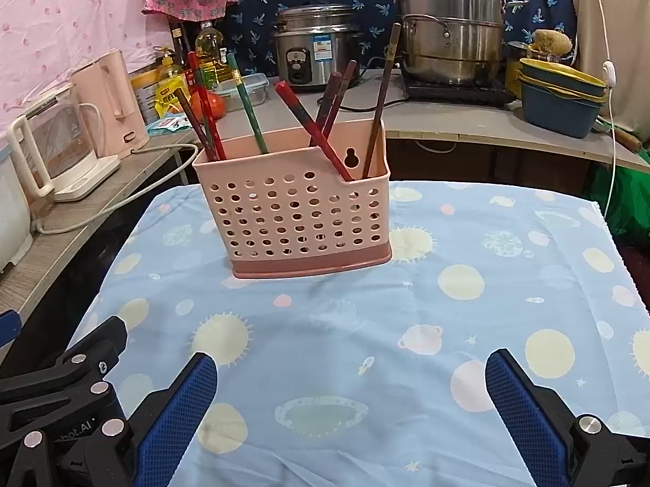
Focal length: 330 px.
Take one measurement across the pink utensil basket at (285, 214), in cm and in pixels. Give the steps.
Actual size ~ 16.0 cm
Opposite edges: (286, 129), (306, 275)
Size in pixels = sqrt((306 - 286)**2 + (275 - 129)**2) = 147 px
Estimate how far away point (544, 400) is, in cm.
7.2
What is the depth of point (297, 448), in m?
0.226
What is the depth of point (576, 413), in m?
0.214
